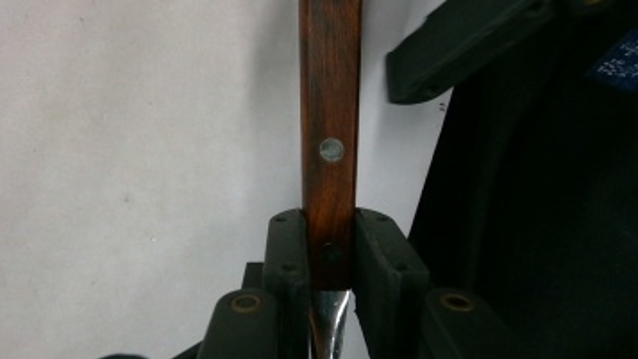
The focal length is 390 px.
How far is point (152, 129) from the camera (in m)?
0.115
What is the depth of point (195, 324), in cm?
11.7
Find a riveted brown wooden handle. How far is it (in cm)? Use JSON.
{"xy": [320, 72], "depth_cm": 7.9}
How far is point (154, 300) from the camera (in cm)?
11.4
